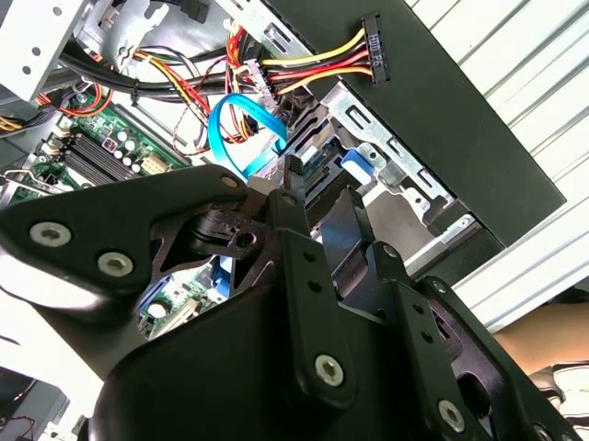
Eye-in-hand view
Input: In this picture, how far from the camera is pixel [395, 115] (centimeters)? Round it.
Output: 15 centimeters
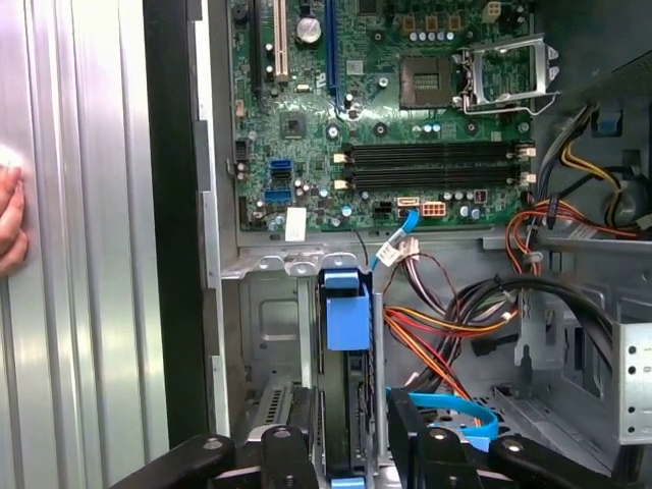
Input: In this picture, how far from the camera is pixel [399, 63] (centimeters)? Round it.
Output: 33 centimeters
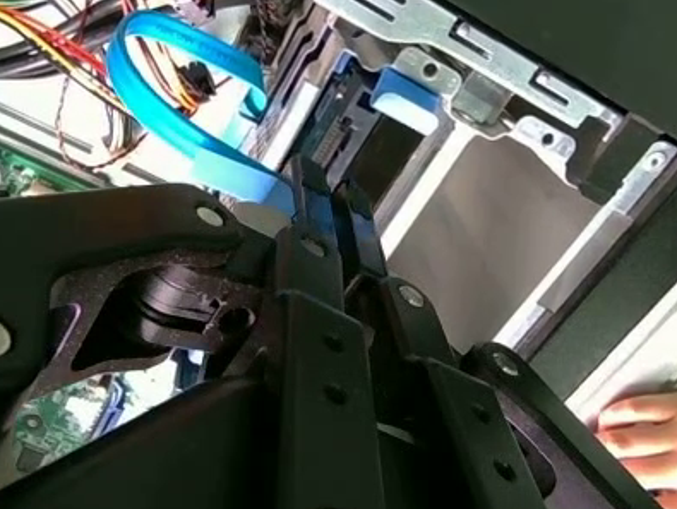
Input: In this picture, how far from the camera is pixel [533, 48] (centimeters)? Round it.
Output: 15 centimeters
